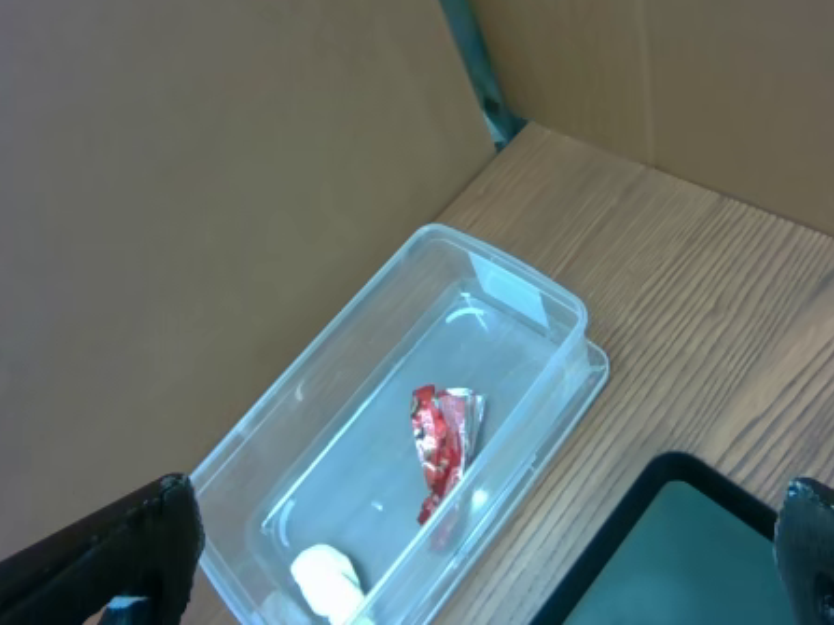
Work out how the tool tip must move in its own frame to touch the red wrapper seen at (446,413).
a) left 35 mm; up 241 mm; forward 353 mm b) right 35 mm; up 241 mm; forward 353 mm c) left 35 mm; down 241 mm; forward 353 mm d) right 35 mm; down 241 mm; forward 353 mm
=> c) left 35 mm; down 241 mm; forward 353 mm
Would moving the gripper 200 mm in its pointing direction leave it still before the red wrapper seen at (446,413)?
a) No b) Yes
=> b) Yes
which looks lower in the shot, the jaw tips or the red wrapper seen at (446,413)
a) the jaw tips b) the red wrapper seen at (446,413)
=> a) the jaw tips
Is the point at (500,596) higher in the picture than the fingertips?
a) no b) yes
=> a) no
